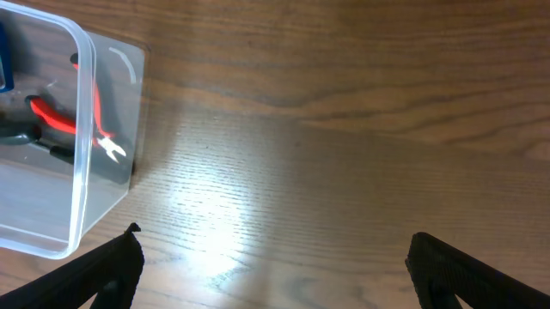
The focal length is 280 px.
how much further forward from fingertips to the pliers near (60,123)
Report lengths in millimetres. 198 millimetres ahead.
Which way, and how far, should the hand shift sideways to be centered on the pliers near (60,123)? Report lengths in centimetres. Probably 22.0 centimetres to the left.
